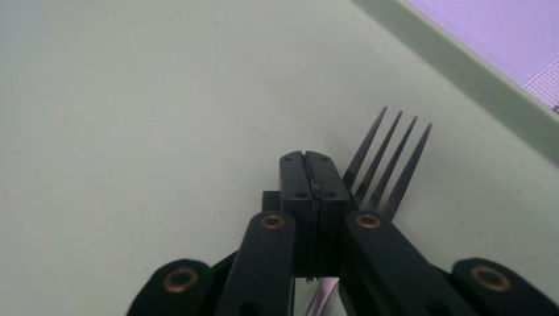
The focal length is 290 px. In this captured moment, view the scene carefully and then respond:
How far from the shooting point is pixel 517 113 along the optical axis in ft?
0.374

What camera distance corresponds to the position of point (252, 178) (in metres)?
0.128

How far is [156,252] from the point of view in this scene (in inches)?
4.86

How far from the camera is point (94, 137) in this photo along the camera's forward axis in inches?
5.75

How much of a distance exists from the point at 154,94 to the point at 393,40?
0.405 feet

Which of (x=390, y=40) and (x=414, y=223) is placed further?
(x=390, y=40)

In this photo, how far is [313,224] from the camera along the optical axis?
0.079m

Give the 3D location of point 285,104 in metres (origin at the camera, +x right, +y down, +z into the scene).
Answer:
(0.003, -0.025, 0.137)

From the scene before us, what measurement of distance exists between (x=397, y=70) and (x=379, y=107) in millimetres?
21

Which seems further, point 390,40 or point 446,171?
point 390,40

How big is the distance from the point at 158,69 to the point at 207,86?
0.103 ft

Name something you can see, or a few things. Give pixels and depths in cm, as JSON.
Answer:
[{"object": "thin metal fork", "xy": [388, 173], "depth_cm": 12.0}]

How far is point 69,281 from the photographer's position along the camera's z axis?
0.125 m

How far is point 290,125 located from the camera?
0.133m

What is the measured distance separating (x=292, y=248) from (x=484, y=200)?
92mm

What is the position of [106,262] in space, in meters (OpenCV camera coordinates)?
(-0.076, 0.046, 0.125)

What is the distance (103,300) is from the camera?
120 millimetres

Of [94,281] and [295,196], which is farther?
[94,281]
